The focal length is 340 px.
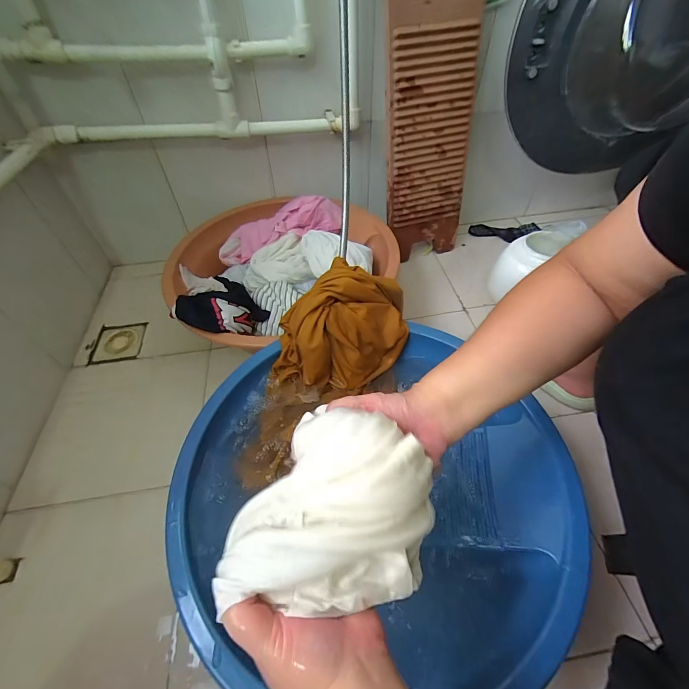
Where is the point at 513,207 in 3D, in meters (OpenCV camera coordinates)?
(0.554, -0.449, 1.113)

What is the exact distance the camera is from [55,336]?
78.1cm

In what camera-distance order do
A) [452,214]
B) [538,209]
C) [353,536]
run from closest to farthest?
1. [353,536]
2. [452,214]
3. [538,209]

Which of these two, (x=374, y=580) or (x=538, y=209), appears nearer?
(x=374, y=580)

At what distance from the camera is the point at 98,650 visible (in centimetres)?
44.3

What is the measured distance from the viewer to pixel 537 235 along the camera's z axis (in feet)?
2.327

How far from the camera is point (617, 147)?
71.3 cm

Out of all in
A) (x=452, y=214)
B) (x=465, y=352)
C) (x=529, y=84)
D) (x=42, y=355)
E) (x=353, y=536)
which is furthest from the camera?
(x=452, y=214)

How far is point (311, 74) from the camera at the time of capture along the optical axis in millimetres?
717

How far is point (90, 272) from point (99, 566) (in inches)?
27.37

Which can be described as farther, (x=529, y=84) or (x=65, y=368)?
(x=65, y=368)

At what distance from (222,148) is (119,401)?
59.1cm

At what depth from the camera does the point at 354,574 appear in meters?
0.228

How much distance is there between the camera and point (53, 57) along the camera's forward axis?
0.591 m

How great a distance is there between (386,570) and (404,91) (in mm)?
805

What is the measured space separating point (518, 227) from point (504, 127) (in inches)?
10.38

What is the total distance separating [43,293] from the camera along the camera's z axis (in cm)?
77.5

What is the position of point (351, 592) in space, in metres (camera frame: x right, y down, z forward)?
(0.005, 0.163, 0.223)

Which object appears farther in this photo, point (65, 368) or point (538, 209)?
point (538, 209)

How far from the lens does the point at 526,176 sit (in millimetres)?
1035

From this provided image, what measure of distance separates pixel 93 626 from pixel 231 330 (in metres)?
0.455

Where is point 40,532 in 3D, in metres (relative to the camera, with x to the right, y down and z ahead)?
(-0.480, 0.297, 0.537)

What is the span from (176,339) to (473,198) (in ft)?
3.178
